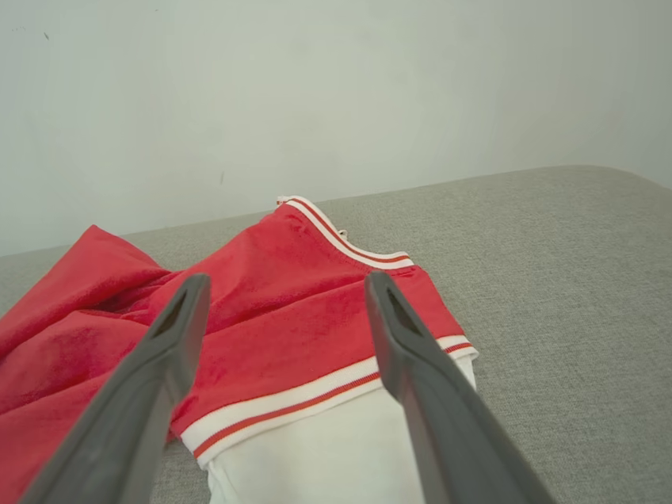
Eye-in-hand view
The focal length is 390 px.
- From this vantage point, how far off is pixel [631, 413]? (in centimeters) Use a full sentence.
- The estimated depth of pixel [631, 413] from the camera is 18.4 cm.
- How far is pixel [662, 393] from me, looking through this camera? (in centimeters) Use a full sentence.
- The camera sees pixel [662, 393] at a depth of 19.1 cm.
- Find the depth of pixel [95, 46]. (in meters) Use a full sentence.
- The distance between the lens and pixel [95, 46] is 0.516 m.
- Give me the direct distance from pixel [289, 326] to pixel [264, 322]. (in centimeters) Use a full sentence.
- Pixel [289, 326] and pixel [264, 322] sit about 1.5 cm from each other.
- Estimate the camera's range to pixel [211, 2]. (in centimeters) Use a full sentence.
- From the viewpoint of this photo, pixel [211, 2] is 50.6 cm away.
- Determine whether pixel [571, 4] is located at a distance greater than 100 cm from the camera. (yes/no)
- No
